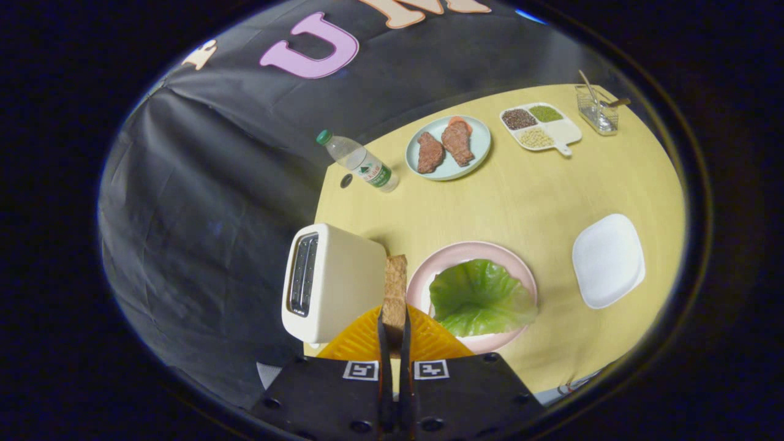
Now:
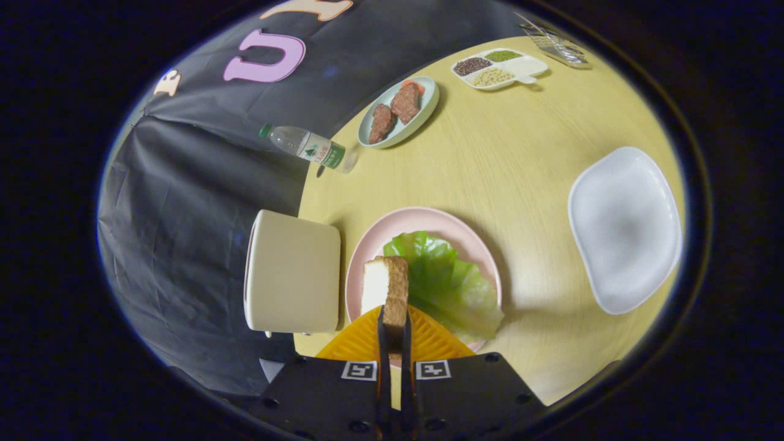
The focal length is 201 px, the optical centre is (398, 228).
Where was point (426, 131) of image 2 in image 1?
[476, 174]
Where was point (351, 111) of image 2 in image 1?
[378, 126]
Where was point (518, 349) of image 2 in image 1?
[540, 334]
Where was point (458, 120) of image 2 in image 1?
[504, 172]
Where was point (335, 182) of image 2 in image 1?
[370, 199]
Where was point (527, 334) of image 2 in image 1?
[545, 324]
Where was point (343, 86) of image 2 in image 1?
[381, 101]
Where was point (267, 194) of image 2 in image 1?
[277, 196]
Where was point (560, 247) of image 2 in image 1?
[565, 273]
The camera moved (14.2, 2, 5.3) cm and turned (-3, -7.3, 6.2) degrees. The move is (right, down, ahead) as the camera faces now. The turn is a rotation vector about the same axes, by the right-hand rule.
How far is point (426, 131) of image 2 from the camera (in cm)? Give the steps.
In image 1: (476, 174)
Lens distortion: too large to triangulate
Depth by eye ≈ 29.2 cm
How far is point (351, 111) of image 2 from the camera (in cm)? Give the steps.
In image 1: (378, 126)
Lens distortion: too large to triangulate
Depth by eye ≈ 61.9 cm
